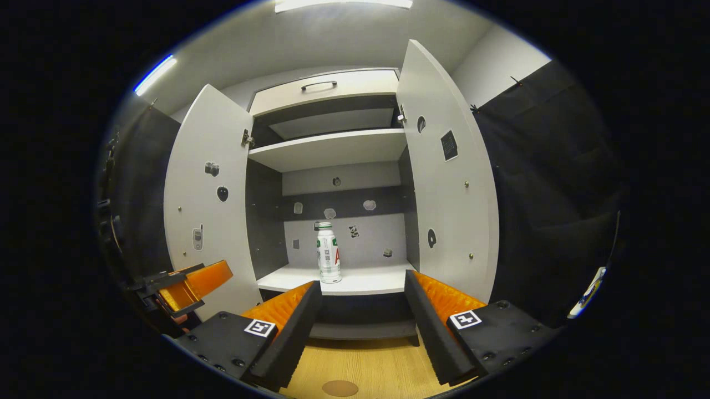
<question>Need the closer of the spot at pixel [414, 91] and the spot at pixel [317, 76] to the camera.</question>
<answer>I'd say the spot at pixel [414, 91].</answer>
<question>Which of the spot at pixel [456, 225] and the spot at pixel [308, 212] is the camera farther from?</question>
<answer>The spot at pixel [308, 212].</answer>
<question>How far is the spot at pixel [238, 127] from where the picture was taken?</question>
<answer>38.2cm or so.</answer>
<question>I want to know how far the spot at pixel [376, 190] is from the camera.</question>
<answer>About 76.5cm.</answer>
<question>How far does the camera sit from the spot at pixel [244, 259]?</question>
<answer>It's about 41.1cm away.</answer>
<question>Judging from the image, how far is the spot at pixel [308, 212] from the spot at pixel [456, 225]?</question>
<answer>It comes to 65.2cm.</answer>
